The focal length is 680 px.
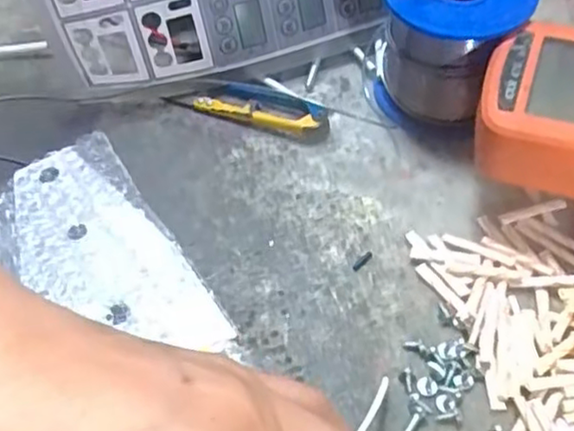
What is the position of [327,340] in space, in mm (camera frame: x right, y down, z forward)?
(16, 49, 268)

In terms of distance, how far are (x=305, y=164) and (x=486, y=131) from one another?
0.091 metres

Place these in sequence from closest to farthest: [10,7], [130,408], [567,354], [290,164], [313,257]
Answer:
[130,408], [567,354], [313,257], [290,164], [10,7]

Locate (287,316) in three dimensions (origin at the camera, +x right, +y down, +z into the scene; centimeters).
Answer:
(0.0, 4.0, 27.4)

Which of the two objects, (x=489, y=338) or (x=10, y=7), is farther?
(x=10, y=7)

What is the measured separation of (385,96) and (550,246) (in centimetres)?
11.0

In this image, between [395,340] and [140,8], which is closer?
[395,340]

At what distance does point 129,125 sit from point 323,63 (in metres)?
0.105

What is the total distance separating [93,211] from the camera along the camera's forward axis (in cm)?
28.4

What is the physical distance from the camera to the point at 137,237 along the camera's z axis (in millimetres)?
271

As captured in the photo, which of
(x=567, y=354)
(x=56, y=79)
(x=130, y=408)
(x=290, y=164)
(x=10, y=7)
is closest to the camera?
(x=130, y=408)

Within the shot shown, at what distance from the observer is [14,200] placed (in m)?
0.292

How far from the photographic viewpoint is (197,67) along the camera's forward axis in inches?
13.03

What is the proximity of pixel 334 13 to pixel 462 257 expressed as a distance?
0.142m

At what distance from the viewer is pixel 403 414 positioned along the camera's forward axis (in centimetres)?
24.7

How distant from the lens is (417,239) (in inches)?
11.23

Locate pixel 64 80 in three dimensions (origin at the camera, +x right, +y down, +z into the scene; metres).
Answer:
(-0.116, -0.070, 0.349)

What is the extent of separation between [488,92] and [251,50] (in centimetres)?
12.6

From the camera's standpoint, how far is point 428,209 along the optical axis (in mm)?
300

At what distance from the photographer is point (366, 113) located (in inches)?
13.19

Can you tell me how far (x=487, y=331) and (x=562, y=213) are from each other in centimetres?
7.0

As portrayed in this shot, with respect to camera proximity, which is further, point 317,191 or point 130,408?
point 317,191

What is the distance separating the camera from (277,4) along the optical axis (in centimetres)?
32.7
